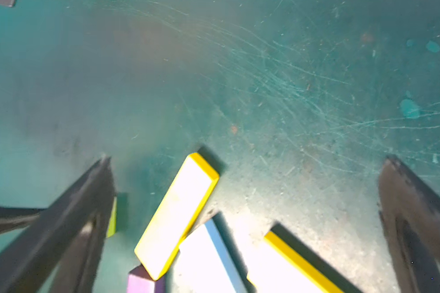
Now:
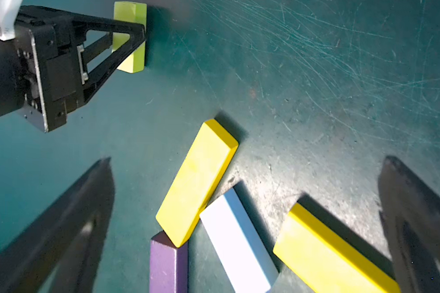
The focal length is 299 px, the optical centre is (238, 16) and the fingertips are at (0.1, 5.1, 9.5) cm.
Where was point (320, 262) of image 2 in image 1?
[290, 285]
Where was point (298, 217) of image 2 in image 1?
[272, 243]
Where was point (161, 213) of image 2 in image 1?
[141, 246]
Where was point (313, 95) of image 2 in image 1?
[287, 131]
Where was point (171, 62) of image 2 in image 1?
[159, 99]
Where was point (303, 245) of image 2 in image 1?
[275, 270]
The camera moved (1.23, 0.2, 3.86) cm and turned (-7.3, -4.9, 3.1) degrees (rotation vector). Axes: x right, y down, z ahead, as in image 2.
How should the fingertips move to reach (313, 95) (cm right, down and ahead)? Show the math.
Match in image 1: (287, 131)
Lens distortion: small
Without the rotation = (287, 131) rotated by (7.3, 4.9, -3.1) degrees = (316, 87)
Disparity in y = 87 - 95 = -8 px, too small to triangulate
Depth by eye ≈ 21.2 cm
Right of the camera ≈ 5.4 cm
Down from the camera ≈ 5.2 cm
Offset = (right, down, depth) - fingertips = (5.4, 5.2, 21.2) - (0.1, 5.1, 9.5) = (5.3, 0.1, 11.7) cm
Between the fingers? no
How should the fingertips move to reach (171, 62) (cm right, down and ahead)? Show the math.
Match in image 1: (159, 99)
Lens distortion: small
Without the rotation = (159, 99) rotated by (7.3, 4.9, -3.1) degrees = (191, 61)
Disparity in x = 191 - 171 = 20 px
Pixels from centre = 191 - 238 = -47 px
Depth = (focal length · move right - pixels from centre · move ahead) / disparity = (299 · 1.23 - (-47) · 3.86) / 20 = (367.77 - (-181.42)) / 20 = 549.19 / 20 = 27.5 cm
Right of the camera ≈ -6.2 cm
Down from the camera ≈ 4.0 cm
Offset = (right, down, depth) - fingertips = (-6.2, 4.0, 27.5) - (0.1, 5.1, 9.5) = (-6.3, -1.1, 18.0) cm
Between the fingers? no
